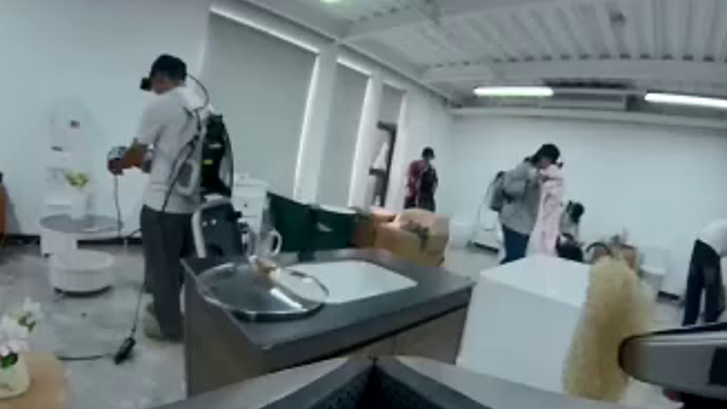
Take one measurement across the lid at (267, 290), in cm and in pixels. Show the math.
Physical span ≈ 29.9 cm
Edges: (198, 290), (325, 290)
Span in the image = 325 - 198 = 127 px
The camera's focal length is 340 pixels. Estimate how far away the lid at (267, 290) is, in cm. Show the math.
Depth = focal length × physical span / span in the image = 340 × 29.9 / 127 = 80.0 cm
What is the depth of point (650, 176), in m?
3.870
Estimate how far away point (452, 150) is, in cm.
585.5
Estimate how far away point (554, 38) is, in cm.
333.8
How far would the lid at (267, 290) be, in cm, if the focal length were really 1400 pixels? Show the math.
Depth = focal length × physical span / span in the image = 1400 × 29.9 / 127 = 329.6 cm
